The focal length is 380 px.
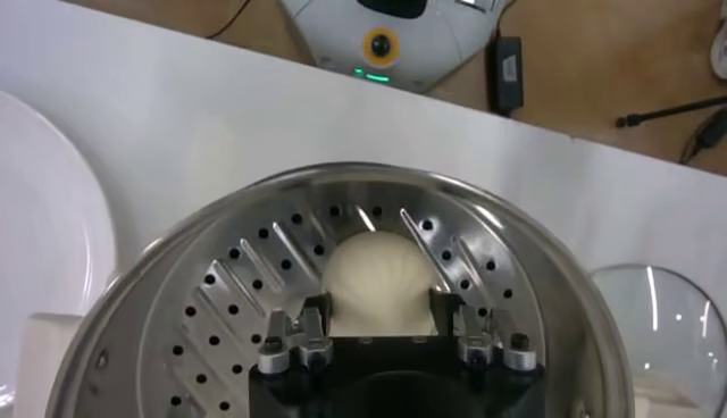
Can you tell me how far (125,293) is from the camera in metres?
0.168

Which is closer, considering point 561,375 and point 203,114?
point 561,375

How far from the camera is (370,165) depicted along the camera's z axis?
0.173 m

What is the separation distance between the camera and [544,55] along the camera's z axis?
3.795 ft

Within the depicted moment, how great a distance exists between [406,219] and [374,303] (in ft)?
0.195

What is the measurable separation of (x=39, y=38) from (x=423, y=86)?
75.5 centimetres

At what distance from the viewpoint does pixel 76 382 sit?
170 mm

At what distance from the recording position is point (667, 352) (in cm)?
45.1

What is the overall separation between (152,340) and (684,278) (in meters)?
0.558

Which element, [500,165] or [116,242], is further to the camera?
[500,165]

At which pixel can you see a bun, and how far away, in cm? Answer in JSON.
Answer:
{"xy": [377, 284], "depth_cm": 22.9}

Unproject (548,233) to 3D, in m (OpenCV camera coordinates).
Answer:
(0.089, 0.009, 0.183)

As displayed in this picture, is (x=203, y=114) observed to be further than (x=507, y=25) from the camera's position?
No

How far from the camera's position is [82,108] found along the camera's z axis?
352 millimetres

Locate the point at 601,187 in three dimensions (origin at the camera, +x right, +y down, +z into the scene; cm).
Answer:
(26.8, -3.2, 42.3)

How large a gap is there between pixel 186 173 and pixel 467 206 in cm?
27.6

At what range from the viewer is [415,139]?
0.393 meters

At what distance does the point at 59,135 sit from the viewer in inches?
12.96
